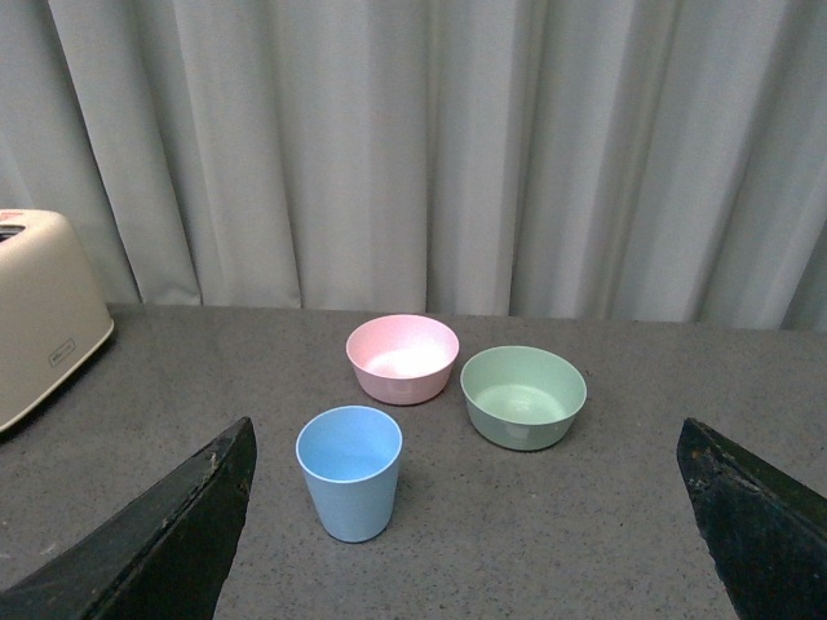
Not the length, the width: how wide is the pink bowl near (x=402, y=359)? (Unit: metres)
0.11 metres
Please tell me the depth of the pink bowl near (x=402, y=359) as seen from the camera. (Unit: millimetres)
603 millimetres
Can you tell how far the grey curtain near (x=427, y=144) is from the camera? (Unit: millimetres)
608 millimetres
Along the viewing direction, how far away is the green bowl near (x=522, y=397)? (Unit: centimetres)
54 centimetres
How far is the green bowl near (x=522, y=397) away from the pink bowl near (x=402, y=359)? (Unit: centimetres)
15 centimetres
